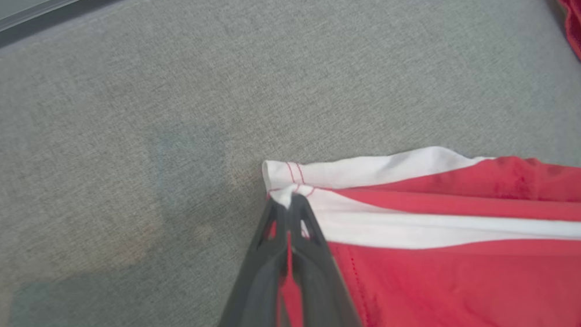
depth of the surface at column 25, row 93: 12.9cm
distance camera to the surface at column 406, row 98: 19.4cm
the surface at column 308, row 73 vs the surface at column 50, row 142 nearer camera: the surface at column 50, row 142
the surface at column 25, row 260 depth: 11.5cm
